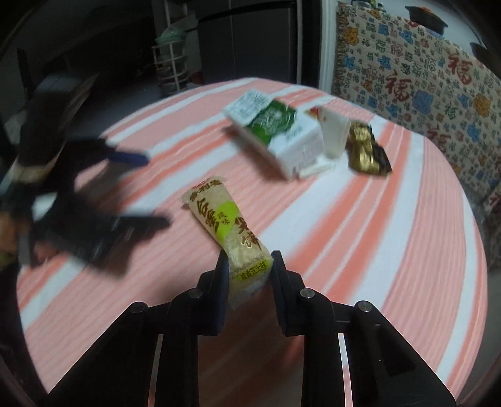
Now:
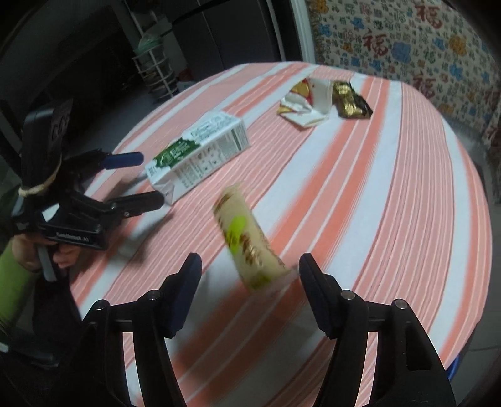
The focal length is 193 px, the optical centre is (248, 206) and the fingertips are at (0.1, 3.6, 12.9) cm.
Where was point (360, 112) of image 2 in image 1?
[377, 168]
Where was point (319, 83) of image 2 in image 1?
[333, 118]
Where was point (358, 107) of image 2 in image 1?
[375, 161]
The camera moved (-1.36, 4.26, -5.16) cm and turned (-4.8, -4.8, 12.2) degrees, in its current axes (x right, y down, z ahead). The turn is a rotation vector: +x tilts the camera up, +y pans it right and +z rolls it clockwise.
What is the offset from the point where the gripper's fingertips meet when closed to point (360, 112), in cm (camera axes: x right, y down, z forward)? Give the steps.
In image 1: (377, 168)
Lens distortion: too large to triangulate
Estimated depth: about 20.2 cm
Right of the camera: about 14.8 cm
Down from the camera: about -12.5 cm
From the fingertips = (right, down, depth) - fingertips = (14.8, -12.5, 20.2) - (0.1, 3.6, 12.9) = (14.7, -16.1, 7.3) cm
Is that point where the fingertips would close? no
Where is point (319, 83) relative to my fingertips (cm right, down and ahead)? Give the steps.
In image 1: (333, 118)
Lens distortion: too large to triangulate
Estimated depth: about 19.7 cm
Right of the camera: about 9.0 cm
Down from the camera: about -15.7 cm
From the fingertips = (right, down, depth) - fingertips = (9.0, -15.7, 19.7) - (0.1, 3.6, 12.9) = (8.9, -19.3, 6.8) cm
Is that point where the fingertips would close? no
